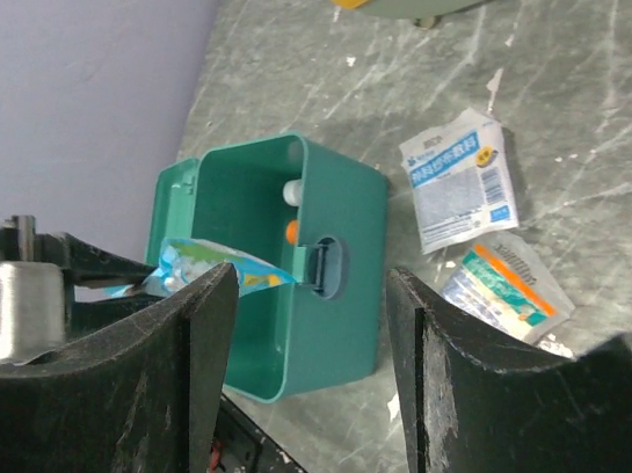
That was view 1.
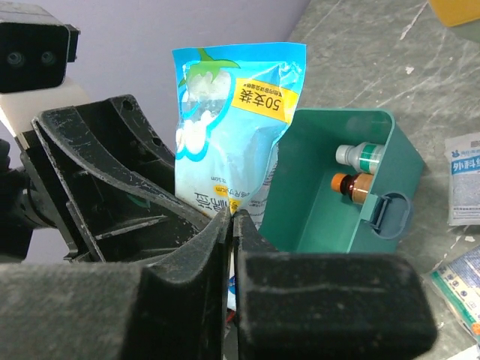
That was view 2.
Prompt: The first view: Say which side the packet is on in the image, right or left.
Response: right

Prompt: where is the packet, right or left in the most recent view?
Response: right

